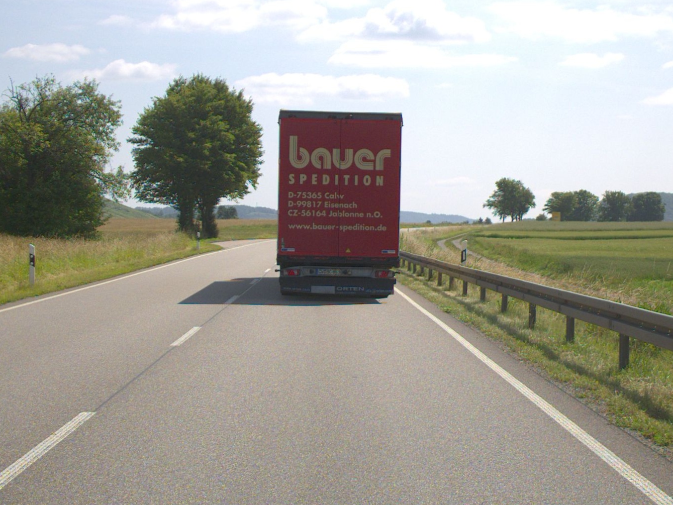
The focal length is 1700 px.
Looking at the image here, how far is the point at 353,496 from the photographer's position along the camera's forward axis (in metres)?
9.57

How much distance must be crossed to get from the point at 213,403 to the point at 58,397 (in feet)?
4.68

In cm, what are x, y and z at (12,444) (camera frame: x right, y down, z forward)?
(-225, 132, 1183)

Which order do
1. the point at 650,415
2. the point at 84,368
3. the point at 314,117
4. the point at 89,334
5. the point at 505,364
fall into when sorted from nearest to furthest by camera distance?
the point at 650,415
the point at 84,368
the point at 505,364
the point at 89,334
the point at 314,117

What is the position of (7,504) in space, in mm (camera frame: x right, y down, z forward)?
(-1796, 1366, 9323)

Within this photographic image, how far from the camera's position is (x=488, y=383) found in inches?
665

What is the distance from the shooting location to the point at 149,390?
15579 millimetres

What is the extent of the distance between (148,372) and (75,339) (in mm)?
5162

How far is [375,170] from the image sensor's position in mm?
34556

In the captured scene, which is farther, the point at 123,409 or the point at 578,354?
the point at 578,354

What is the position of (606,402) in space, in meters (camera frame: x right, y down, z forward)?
(2.42, 1.33, 15.26)

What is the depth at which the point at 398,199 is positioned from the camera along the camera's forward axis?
34574mm

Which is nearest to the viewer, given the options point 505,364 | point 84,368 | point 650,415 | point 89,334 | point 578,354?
point 650,415

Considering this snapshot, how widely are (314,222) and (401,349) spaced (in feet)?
43.7

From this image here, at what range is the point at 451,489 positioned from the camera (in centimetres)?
1000

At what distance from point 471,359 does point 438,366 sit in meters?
0.92

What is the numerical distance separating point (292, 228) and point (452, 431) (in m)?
21.4

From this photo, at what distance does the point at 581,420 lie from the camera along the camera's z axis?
45.0ft

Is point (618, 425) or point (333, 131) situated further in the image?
point (333, 131)

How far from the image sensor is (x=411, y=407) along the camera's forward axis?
14519 millimetres

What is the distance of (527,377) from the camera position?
1770 centimetres

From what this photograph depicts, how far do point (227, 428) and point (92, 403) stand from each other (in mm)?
2004

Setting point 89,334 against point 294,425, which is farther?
point 89,334
